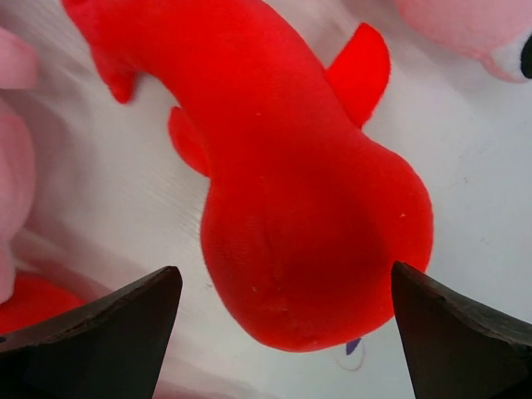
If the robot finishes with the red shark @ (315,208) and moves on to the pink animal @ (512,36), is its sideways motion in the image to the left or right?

right

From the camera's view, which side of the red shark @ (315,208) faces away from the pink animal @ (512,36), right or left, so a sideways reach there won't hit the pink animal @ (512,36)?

left

